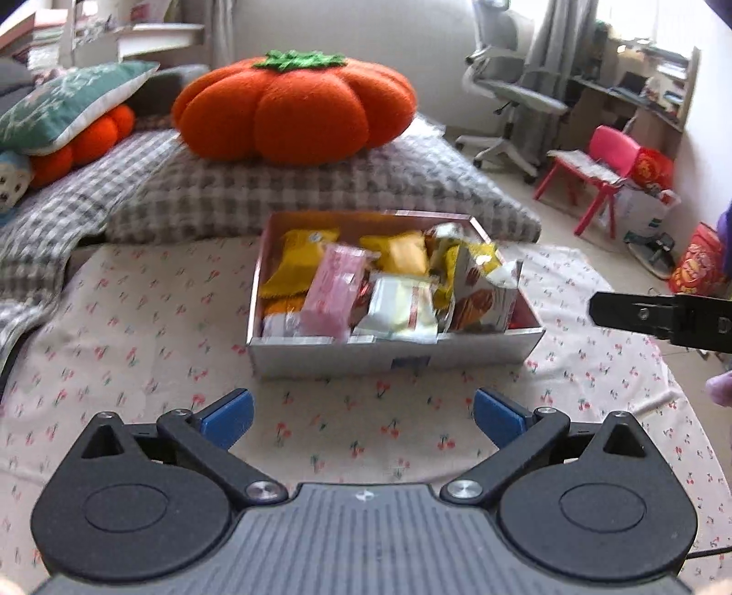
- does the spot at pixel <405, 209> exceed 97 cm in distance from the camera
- No
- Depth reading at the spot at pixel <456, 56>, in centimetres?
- About 168.7 cm
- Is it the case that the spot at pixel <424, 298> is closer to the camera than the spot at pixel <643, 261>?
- Yes
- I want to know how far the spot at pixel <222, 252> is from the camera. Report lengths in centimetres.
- About 37.6 cm
